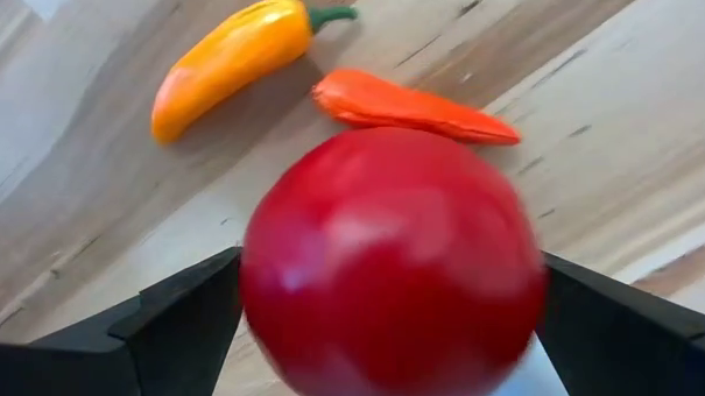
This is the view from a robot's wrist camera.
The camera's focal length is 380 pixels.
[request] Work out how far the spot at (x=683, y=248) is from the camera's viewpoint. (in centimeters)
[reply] I'd estimate 13.0 centimeters.
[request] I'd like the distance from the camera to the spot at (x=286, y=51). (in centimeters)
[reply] About 9.0 centimeters from the camera.
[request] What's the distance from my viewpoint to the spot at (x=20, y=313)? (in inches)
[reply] Estimated at 5.2 inches.
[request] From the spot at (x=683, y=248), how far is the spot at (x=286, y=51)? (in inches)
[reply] That's roughly 5.8 inches.
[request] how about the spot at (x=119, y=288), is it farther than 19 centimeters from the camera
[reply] No
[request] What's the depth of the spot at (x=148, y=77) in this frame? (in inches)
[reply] 4.0 inches from the camera.
